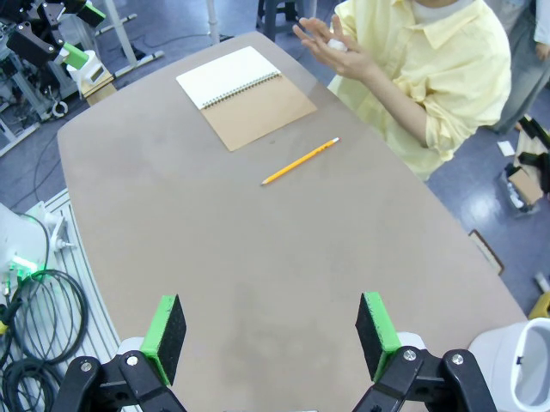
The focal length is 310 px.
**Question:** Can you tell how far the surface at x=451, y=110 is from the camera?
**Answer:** Approx. 51.8 centimeters

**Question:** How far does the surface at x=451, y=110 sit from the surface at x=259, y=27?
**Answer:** Approx. 221.2 centimeters

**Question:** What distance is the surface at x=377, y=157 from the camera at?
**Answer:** Approx. 56.7 centimeters

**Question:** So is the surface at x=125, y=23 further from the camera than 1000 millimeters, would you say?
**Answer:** Yep

